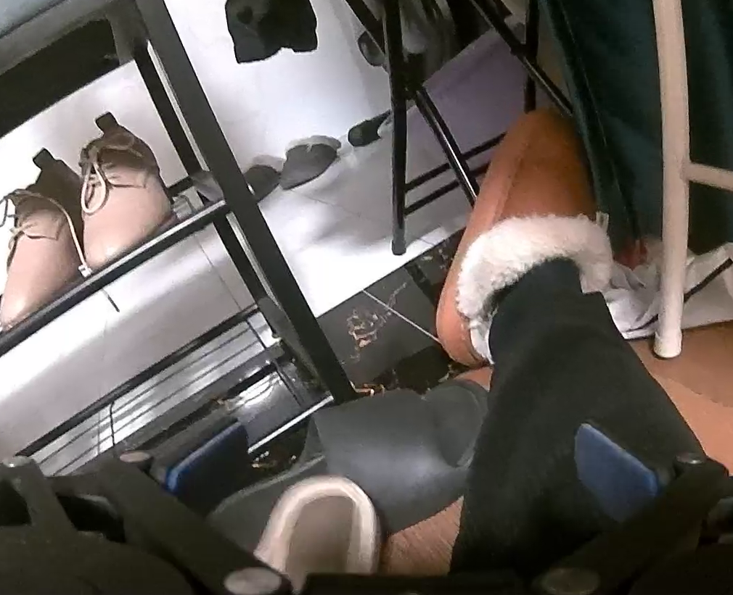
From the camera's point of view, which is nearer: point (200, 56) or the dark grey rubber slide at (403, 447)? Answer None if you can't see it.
The dark grey rubber slide at (403, 447).
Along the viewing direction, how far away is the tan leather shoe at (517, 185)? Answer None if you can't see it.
~46.7 cm.
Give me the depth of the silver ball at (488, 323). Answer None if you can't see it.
None
